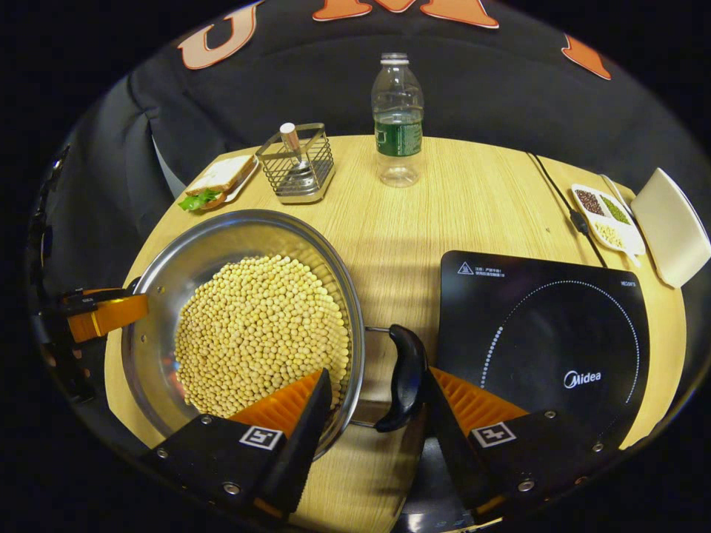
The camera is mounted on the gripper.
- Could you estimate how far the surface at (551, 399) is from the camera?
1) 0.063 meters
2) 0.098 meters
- 2
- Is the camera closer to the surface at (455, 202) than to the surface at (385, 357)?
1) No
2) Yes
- 1
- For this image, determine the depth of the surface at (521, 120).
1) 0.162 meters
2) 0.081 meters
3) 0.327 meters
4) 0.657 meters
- 3
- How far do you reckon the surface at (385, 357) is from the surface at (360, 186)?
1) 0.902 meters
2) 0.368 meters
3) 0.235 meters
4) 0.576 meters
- 3
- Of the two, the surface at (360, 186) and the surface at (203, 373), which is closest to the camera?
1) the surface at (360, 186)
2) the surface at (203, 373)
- 2
